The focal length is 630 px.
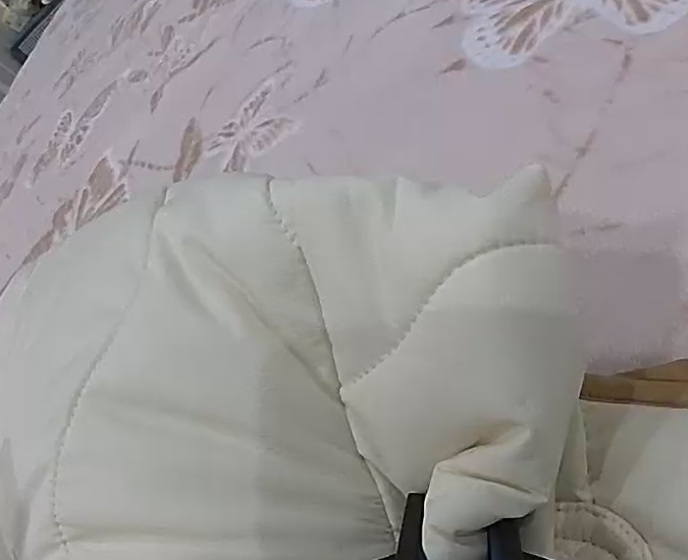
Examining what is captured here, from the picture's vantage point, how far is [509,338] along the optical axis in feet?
0.320

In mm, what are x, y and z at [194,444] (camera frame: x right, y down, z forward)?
(-30, 31, 120)

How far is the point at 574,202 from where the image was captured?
6.61 inches

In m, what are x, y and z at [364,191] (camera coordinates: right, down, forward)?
(0.004, -0.017, 0.120)

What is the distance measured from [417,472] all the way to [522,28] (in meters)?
0.182

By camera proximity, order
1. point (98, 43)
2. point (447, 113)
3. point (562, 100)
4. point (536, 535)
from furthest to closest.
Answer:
1. point (98, 43)
2. point (447, 113)
3. point (562, 100)
4. point (536, 535)

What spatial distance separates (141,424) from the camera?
0.124 meters

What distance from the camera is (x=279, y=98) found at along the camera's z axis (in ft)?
0.998

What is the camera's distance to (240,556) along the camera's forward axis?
11.1 centimetres

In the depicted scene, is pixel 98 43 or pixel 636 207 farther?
pixel 98 43

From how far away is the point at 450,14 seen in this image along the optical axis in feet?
0.839

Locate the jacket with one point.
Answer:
(223,379)

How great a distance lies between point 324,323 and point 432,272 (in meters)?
0.025

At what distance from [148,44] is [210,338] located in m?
0.479

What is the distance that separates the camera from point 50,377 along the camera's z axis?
14.1 centimetres

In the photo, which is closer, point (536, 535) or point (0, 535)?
point (536, 535)

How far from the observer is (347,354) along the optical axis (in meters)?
0.119

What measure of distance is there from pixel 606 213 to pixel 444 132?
7.4cm
